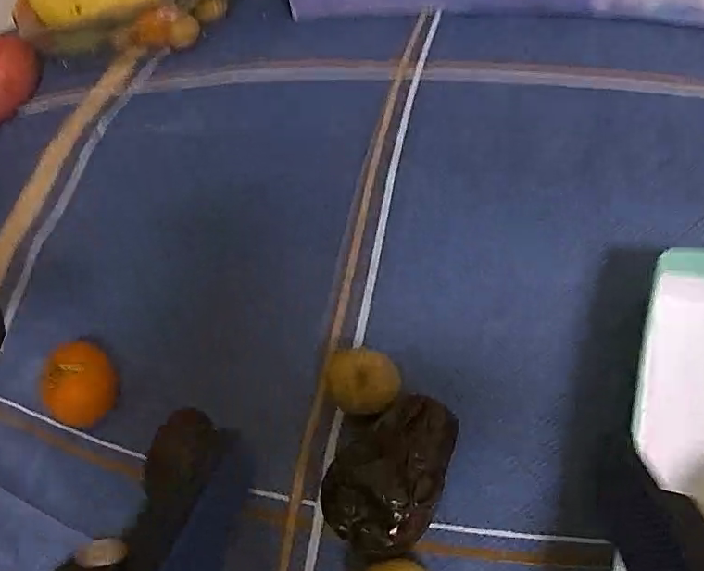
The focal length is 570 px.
[request] What depth does the camera see point <33, 187> at? Measure in m.
[reply] approximately 0.326m
[request] How far is the dark wrinkled fruit seen at <388, 477> located from point <132, 159>? Measure in m.
[reply] approximately 0.241m
[request] Distance between point <318, 552> and point <301, 461> please
Measure in m.
[reply] approximately 0.034m
[request] how much deeper in the frame is point <301, 461> than the dark wrinkled fruit seen at <388, 477>
Measure in m.
[reply] approximately 0.036m
[request] Could you work out the distance between point <257, 258> and point <674, 210>? Measure in m.
[reply] approximately 0.182m
